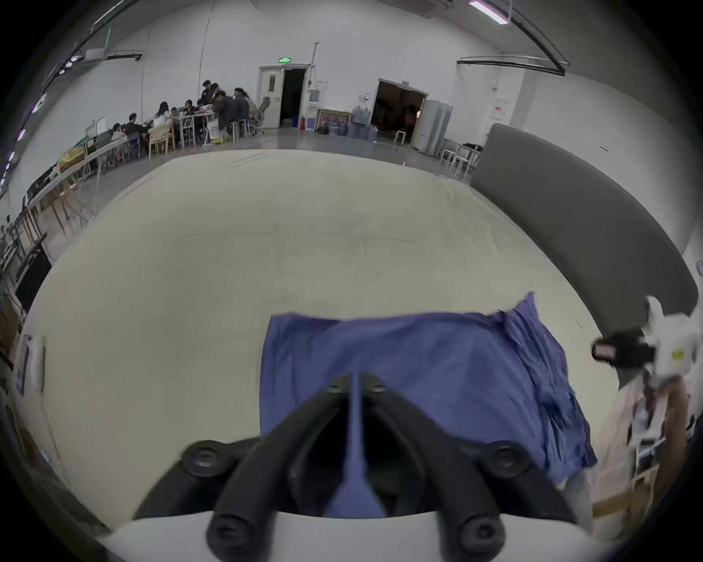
Query: Could you tell me how far apart pixel (306, 376) and pixel (453, 115) really are?
Result: 332.8 inches
Query: Tell me whether pixel (453, 115) is closer to the camera than pixel (186, 178).
Result: nope
Query: Could you work out the distance between pixel (196, 138) and pixel (186, 178)?
Result: 186.0 inches
